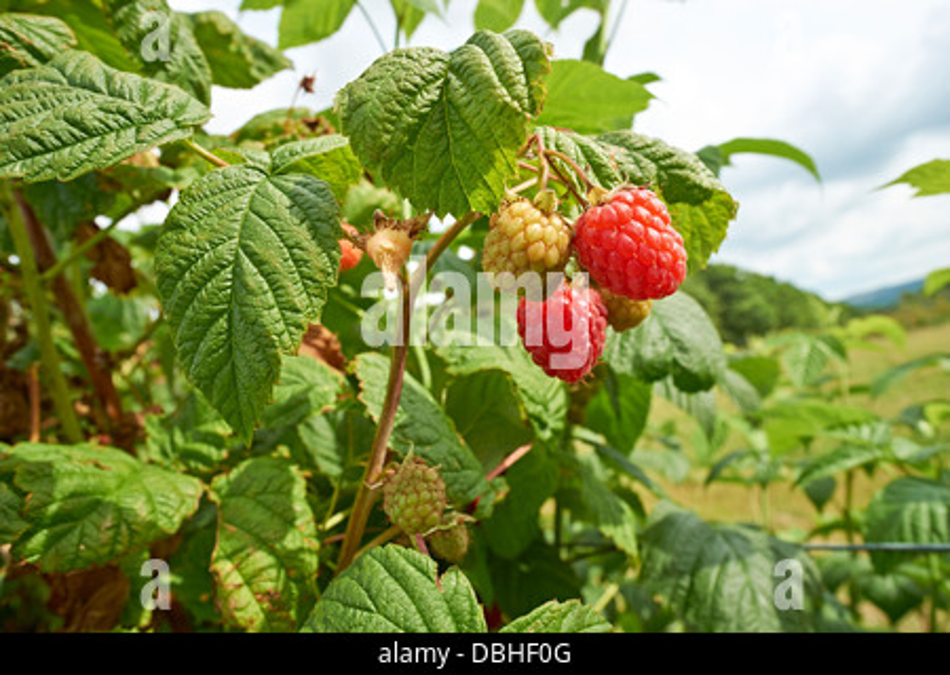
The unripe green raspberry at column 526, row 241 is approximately 17 millimetres in width.
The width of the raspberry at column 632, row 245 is 19 millimetres.
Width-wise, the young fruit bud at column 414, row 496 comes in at 12 millimetres.
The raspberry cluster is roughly 35 millimetres across.
